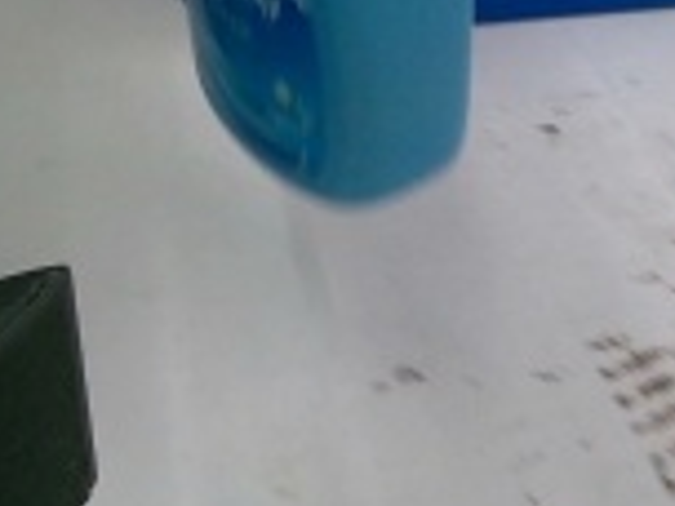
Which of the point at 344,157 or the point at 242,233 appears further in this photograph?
the point at 242,233

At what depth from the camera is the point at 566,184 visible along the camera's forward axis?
0.37 metres

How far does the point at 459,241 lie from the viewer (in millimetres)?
347

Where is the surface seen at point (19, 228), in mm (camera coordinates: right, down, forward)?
(-108, -9, 352)

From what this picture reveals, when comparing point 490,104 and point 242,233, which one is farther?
point 490,104

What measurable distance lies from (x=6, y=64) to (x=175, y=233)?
133 mm

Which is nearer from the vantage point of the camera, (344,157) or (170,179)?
(344,157)

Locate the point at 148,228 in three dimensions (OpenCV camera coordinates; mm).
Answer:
(-65, -9, 352)

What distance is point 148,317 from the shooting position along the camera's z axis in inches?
12.65

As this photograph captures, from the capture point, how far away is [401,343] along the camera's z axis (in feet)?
1.03

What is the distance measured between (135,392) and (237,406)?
31 mm

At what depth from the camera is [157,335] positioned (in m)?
0.32

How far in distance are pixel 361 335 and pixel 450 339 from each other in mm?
29

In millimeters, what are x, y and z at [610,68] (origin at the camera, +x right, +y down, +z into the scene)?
(126, -85, 429)

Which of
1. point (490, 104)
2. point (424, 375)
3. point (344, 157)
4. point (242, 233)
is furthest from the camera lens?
point (490, 104)

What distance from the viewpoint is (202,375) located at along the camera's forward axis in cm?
30.4

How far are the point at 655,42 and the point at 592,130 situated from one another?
0.276ft

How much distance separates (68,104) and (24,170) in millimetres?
43

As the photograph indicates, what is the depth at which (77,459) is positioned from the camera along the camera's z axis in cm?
9.5

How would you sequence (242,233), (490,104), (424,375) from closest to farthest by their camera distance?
1. (424,375)
2. (242,233)
3. (490,104)

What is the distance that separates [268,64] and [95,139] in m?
0.20

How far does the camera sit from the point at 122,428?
29.1 centimetres

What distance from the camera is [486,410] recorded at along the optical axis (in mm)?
293
